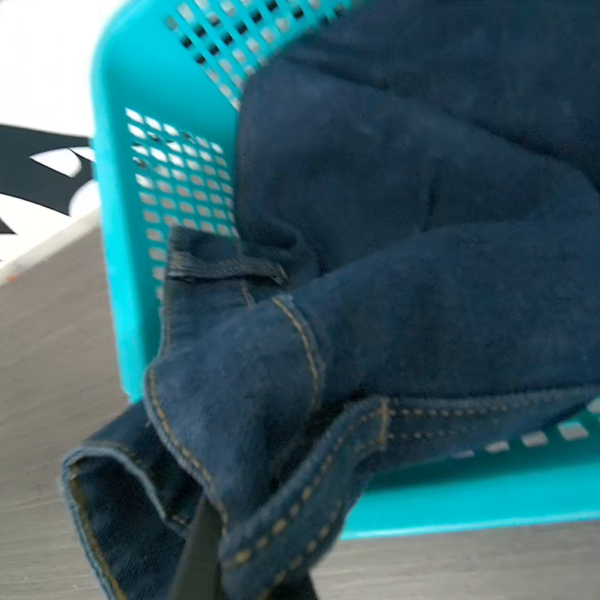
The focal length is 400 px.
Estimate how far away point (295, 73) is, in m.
0.236
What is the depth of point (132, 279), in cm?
19.9
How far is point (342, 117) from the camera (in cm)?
21.9
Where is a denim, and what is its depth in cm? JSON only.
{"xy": [519, 152], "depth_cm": 17.5}
